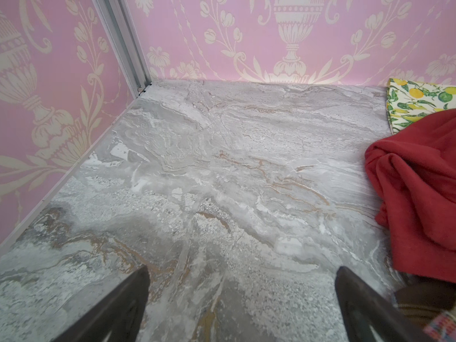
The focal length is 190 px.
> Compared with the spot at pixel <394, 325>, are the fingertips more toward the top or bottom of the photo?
top
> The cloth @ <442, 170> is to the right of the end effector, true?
yes
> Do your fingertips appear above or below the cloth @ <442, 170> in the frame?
below
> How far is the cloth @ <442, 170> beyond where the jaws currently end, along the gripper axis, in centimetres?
9.0cm
